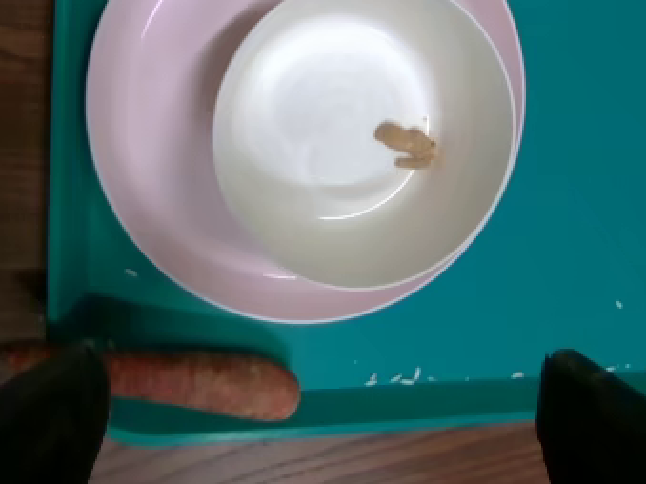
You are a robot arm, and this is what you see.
<question>Along the gripper's pointing direction, how far is the fingertip plane from the white bowl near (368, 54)? No need to be exact.</question>
<answer>19 centimetres along the approach axis.</answer>
<question>Is the white bowl further left than the gripper is?</question>
<answer>no</answer>
